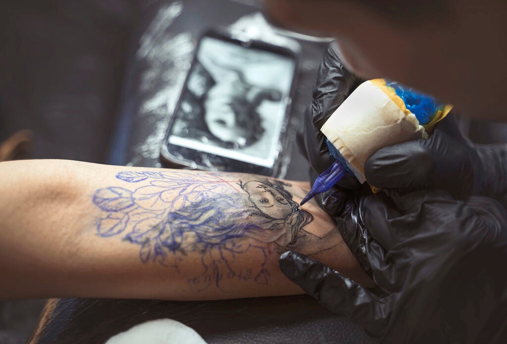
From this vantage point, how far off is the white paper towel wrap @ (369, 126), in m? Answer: 0.405
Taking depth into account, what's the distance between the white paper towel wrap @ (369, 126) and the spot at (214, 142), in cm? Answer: 18.3
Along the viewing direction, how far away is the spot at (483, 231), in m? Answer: 0.406
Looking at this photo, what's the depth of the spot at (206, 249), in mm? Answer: 418
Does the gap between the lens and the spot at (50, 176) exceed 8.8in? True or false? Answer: True
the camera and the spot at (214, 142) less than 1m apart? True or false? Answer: True
